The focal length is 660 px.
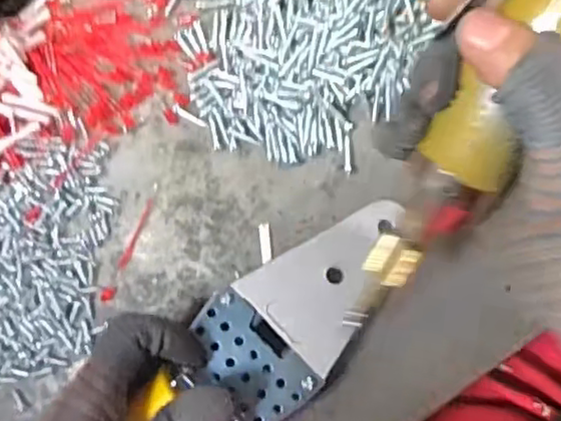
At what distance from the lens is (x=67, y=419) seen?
29.0cm

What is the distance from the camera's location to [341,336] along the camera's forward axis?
33.4cm

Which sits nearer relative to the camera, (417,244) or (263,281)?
(417,244)

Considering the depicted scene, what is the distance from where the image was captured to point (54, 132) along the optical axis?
0.38 metres

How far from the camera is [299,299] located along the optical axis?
0.34m

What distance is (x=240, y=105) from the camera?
369 millimetres

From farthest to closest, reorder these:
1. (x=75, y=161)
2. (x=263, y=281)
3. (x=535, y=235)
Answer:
1. (x=75, y=161)
2. (x=263, y=281)
3. (x=535, y=235)

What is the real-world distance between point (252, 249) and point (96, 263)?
0.09 meters

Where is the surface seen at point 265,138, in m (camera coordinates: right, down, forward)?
(-0.008, -0.039, 0.369)

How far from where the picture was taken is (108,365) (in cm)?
29.9

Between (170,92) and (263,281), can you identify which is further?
(170,92)

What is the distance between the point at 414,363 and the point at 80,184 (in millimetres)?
209

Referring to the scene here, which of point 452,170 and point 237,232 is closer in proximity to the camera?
point 452,170

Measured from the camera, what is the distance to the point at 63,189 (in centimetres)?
37.8

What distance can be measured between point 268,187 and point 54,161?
12.1 centimetres

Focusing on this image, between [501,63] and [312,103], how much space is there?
161mm

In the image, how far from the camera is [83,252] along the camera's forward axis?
37.6 centimetres

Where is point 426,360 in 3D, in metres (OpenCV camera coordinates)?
(0.077, 0.079, 0.342)

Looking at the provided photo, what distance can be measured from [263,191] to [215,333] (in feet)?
0.28

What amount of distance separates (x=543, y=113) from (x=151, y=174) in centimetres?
23.1

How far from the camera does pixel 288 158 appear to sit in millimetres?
368

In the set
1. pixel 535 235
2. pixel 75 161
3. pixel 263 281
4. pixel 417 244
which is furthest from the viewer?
pixel 75 161

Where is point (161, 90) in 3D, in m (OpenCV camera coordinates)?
(-0.067, -0.067, 0.382)
